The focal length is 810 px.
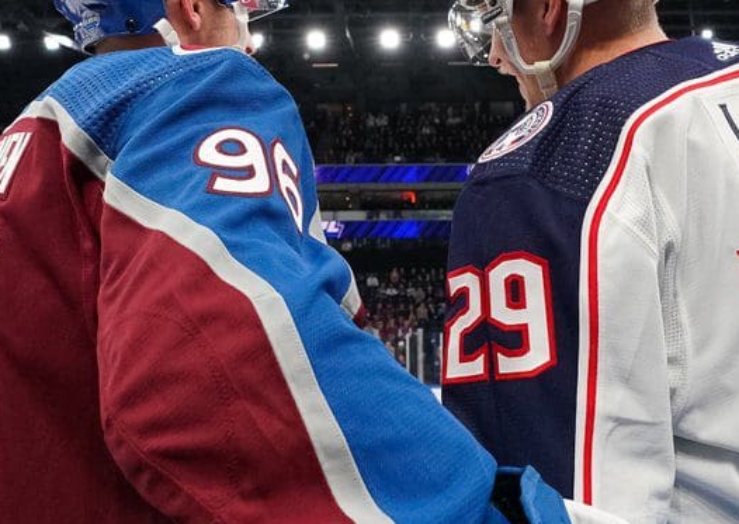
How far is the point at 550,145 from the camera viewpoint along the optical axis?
0.97m

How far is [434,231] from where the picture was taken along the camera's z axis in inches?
904

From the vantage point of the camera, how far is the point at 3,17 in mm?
17985

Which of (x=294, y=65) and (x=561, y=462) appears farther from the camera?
(x=294, y=65)

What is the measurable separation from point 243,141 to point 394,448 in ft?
1.11

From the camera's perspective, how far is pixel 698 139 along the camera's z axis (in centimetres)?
93

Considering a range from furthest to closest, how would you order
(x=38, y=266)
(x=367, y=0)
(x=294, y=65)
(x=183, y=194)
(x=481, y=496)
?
(x=294, y=65)
(x=367, y=0)
(x=38, y=266)
(x=183, y=194)
(x=481, y=496)

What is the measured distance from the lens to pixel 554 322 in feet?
2.89

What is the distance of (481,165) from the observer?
3.50 ft

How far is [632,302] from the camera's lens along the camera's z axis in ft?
2.79

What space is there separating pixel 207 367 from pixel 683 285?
1.92ft

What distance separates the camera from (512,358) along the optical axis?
0.90 metres

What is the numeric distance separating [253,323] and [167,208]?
0.49 feet

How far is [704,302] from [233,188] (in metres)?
0.54

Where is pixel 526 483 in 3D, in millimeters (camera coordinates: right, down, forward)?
(110, 156, 557)

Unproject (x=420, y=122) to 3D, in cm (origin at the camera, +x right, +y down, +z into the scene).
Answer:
(152, -402, 2413)

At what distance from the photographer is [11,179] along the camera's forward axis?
2.81 feet

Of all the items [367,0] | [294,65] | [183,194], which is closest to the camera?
[183,194]

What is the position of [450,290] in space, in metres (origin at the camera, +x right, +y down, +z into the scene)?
(0.10, 0.04, 1.01)

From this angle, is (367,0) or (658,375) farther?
(367,0)

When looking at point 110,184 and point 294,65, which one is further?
point 294,65

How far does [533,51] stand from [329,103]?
2416 cm

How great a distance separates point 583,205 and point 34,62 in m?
24.3
